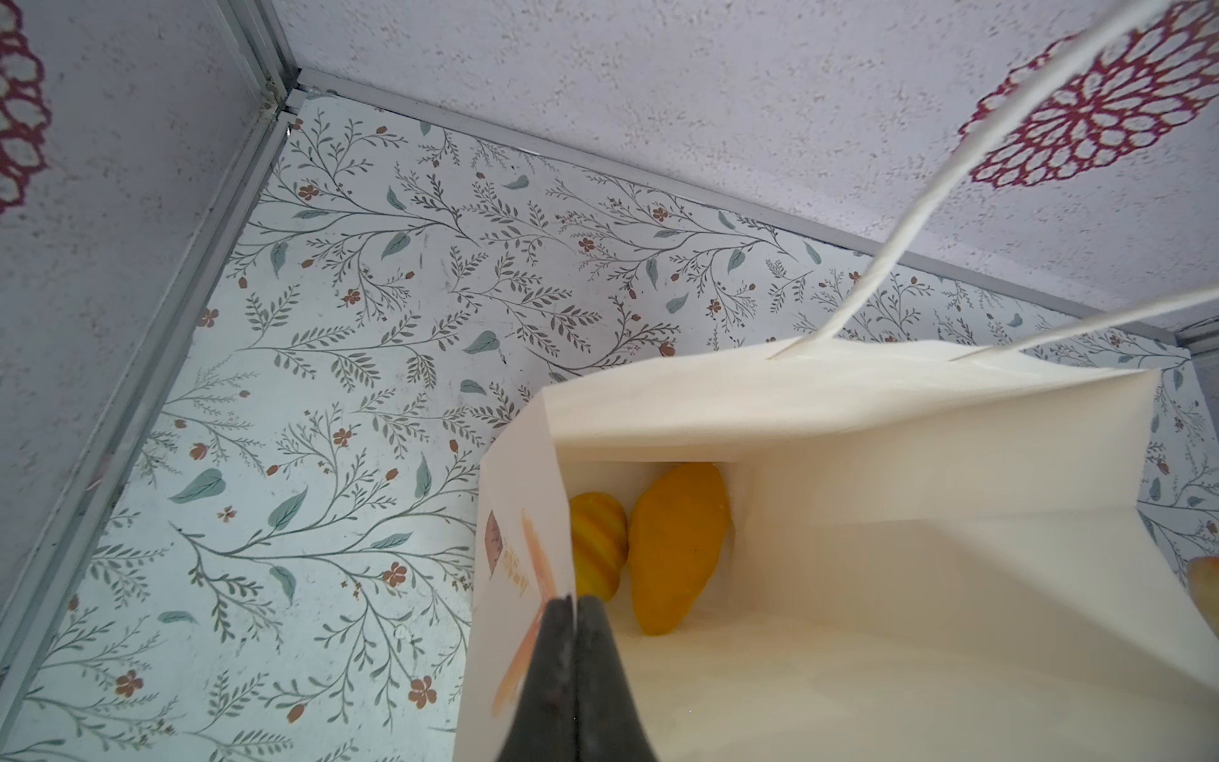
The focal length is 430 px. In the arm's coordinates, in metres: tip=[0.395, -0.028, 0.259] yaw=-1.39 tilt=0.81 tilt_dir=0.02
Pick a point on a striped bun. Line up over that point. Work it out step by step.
Striped bun: pixel (598, 554)
Going straight down, the gripper lands at: (514, 559)
Error right in the picture ≈ 0.054 m
Error up in the picture ≈ 0.005 m
Picture right, in the arm's axes = (cos(yaw), sin(yaw)) = (cos(-1.39), sin(-1.39)) = (0.180, -0.984)
Picture up, in the arm's axes = (-sin(yaw), cos(yaw)) = (0.984, 0.180)
Move = error right · picture right + error up · picture up = 0.054 · (0.180, -0.984) + 0.005 · (0.984, 0.180) = (0.015, -0.052) m
Goal = tip + move = (0.395, -0.028) + (0.015, -0.052) = (0.410, -0.080) m
Distance to move = √(0.015² + (-0.052)²) = 0.054 m
Lined up to begin with (within 0.02 m)? 0.054 ≥ 0.02, so no
